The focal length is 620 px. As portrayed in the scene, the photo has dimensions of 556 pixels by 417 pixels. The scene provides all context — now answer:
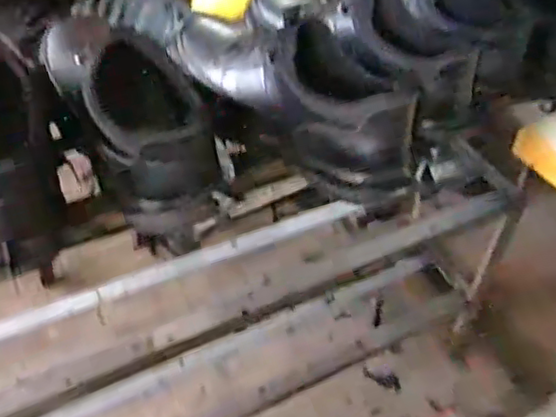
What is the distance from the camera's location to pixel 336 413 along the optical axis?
4.188 feet

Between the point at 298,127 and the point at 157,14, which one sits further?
the point at 157,14

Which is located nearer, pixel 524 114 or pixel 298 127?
pixel 298 127

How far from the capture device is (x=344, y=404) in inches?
50.92

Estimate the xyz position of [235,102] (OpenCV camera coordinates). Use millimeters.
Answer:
(-38, -99, 559)

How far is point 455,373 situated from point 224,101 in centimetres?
91.8

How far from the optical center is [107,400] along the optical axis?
1135 mm

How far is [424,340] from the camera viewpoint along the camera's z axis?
4.261 ft

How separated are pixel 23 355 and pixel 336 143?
2.416 ft

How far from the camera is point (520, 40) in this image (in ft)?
2.216

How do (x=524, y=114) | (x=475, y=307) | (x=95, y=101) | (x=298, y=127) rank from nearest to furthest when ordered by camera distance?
(x=95, y=101) < (x=298, y=127) < (x=524, y=114) < (x=475, y=307)

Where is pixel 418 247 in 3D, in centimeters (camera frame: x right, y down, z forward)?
(26.7, 6.9, 117.3)

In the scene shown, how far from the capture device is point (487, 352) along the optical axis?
1255mm

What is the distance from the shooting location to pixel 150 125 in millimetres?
480

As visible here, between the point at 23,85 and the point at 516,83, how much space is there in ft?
1.769

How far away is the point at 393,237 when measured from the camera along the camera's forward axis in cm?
124.3

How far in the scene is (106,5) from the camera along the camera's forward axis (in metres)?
0.991

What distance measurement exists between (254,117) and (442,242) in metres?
0.668

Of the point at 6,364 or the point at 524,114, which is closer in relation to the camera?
the point at 524,114

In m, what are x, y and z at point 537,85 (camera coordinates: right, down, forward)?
(0.302, -0.143, 0.689)

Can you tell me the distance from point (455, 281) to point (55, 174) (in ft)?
2.723

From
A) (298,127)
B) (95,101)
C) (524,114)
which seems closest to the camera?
(95,101)

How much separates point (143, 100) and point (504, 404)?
1.058m
